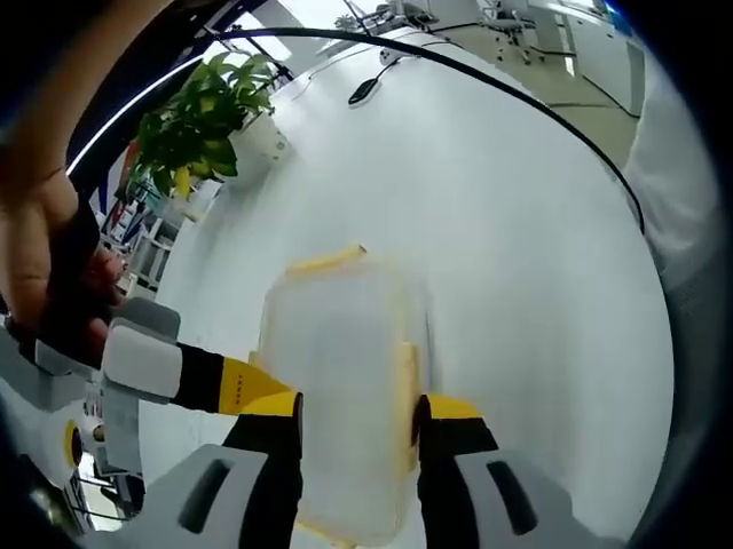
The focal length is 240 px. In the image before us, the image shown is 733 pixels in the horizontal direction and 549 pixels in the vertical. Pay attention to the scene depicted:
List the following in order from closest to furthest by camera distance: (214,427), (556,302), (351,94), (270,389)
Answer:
(270,389) → (556,302) → (214,427) → (351,94)

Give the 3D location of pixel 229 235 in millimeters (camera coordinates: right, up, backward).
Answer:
(-265, 96, -427)

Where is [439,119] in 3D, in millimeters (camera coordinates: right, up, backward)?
(104, 221, -261)

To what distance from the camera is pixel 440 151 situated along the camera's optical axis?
0.237 m

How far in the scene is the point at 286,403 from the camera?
0.090m

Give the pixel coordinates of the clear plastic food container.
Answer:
(338, 343)

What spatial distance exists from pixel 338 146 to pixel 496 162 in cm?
25.3

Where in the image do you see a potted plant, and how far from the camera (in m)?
(195,126), 0.286 m

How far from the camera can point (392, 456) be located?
14.3 cm

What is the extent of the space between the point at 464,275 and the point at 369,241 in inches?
3.94

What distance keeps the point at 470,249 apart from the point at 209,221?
25.71 inches

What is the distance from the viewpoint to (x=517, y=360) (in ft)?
0.438

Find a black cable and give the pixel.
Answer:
(458,69)

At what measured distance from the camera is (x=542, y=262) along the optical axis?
14.6 centimetres

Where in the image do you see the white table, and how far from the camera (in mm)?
[527, 229], 160 mm

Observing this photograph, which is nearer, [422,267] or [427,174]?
[422,267]

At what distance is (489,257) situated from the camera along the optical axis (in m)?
0.170

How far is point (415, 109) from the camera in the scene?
29.6cm

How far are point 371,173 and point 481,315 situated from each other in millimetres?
212

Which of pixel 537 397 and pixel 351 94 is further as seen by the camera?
pixel 351 94

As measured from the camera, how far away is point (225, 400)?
0.080 metres
